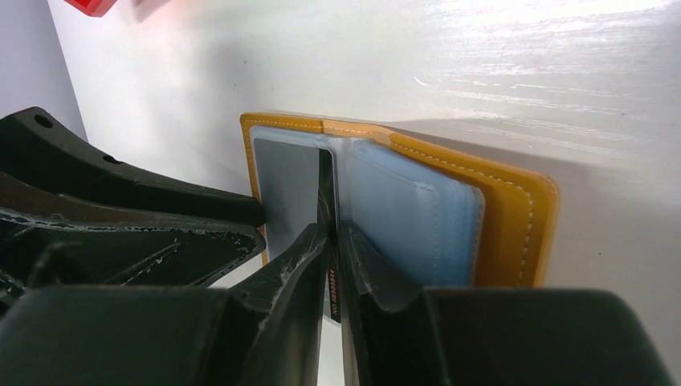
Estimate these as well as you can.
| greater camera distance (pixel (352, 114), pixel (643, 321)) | Pixel (352, 114). |
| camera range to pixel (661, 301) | 0.086 meters. |
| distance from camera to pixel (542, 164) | 0.096 meters. |
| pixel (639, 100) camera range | 0.079 meters. |
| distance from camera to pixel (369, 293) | 0.074 meters. |
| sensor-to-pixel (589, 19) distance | 0.081 meters. |
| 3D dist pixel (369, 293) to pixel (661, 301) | 0.075 meters. |
